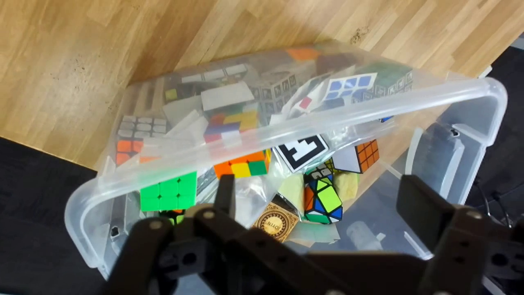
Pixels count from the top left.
* **the cube seen at <322, 208> measured width:** 2.3in
